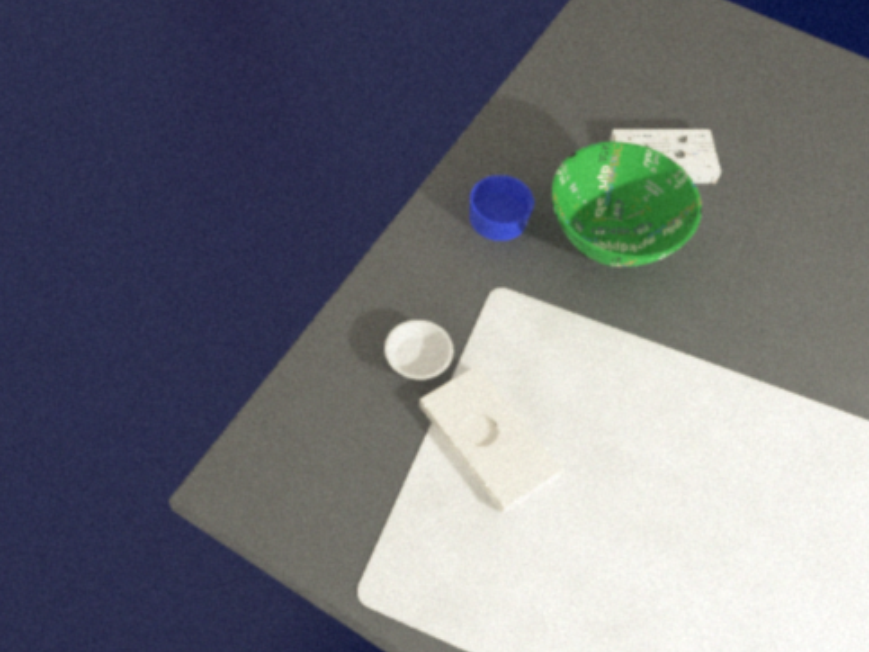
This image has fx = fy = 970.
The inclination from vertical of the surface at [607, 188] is 35°.
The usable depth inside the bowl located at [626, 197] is 6.5 centimeters.
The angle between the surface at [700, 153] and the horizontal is 0°.
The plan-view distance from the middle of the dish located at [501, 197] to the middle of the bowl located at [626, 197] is 11.5 centimeters.
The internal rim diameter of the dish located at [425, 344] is 5.8 centimeters.
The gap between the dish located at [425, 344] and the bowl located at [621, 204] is 14.9 centimeters.
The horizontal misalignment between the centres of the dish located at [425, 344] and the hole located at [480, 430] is 9.6 centimeters.
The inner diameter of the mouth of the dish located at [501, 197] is 5.9 centimeters.
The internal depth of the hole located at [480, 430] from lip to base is 0.5 centimeters.
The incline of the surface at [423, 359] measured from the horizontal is 0°.
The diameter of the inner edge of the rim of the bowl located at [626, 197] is 13.5 centimeters.
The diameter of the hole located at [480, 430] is 3.2 centimeters.
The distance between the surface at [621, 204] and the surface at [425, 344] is 26.2 centimeters.
